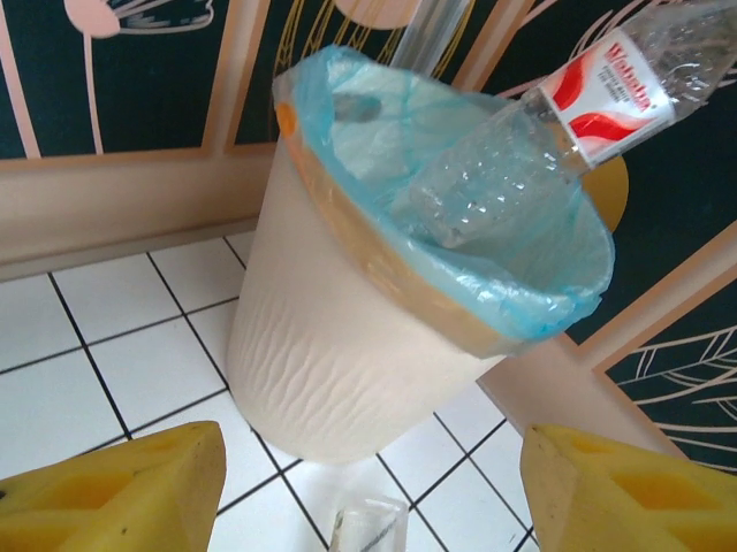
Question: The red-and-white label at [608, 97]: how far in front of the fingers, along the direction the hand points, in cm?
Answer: Approx. 19.7 centimeters

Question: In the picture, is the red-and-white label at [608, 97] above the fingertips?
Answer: Yes

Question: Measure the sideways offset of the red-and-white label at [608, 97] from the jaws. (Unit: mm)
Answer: Right: 130 millimeters

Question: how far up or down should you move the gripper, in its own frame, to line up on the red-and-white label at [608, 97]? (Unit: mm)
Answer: Up: 52 millimeters

